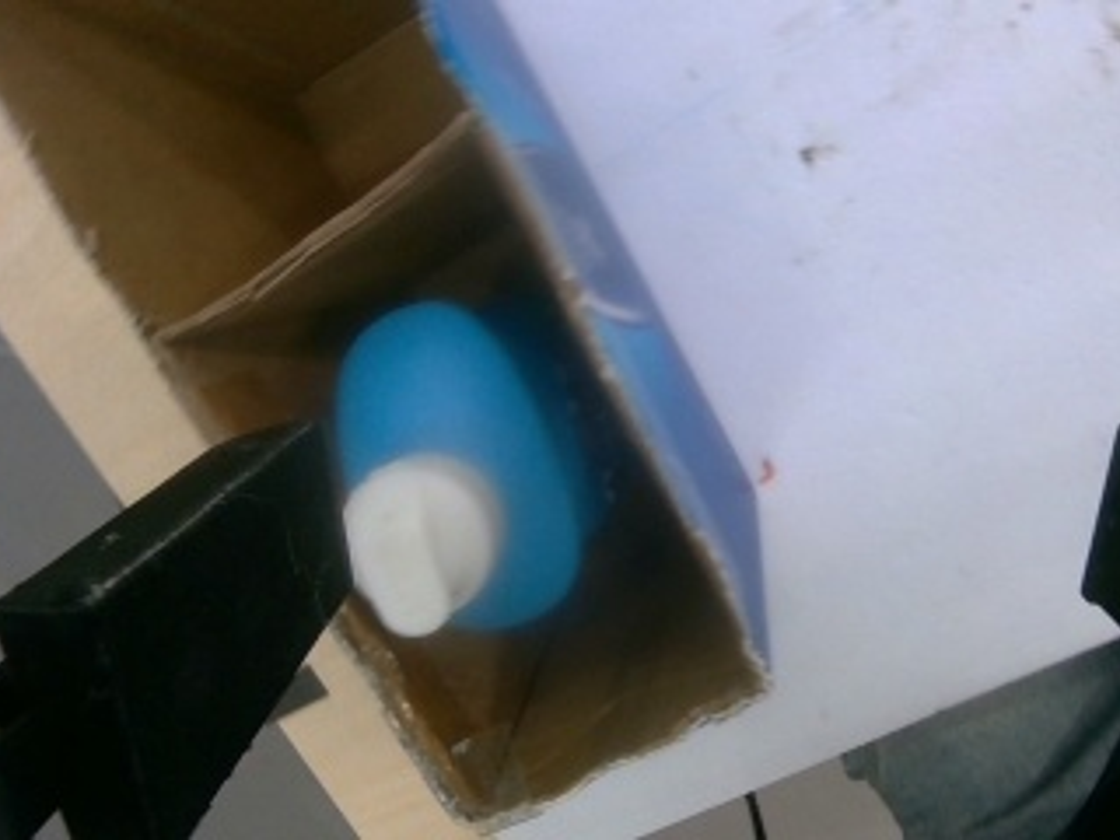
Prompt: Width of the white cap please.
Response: Looks like 0.032 meters.

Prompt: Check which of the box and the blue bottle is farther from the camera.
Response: The box is further.

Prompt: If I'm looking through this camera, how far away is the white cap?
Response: Approximately 0.146 meters.

